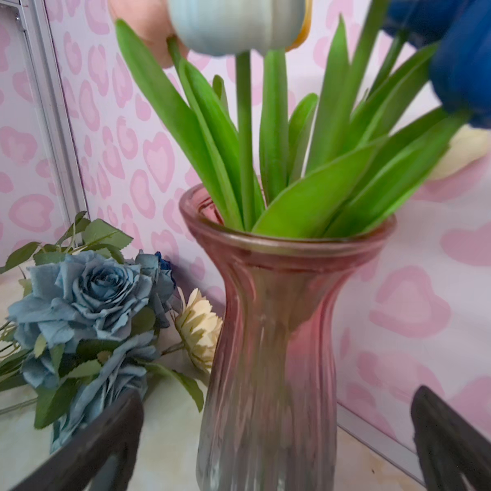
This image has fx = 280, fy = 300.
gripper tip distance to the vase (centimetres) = 8
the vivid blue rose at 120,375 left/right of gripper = left
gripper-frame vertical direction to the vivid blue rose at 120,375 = down
